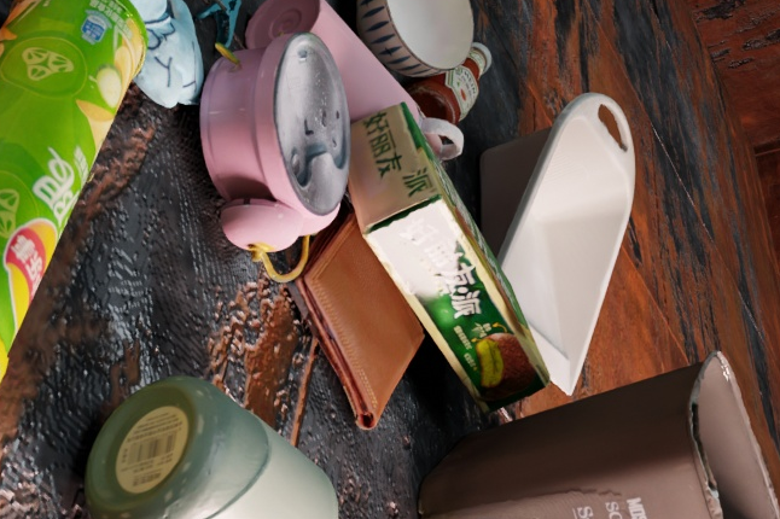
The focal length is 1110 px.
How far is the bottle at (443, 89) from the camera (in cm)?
105.6
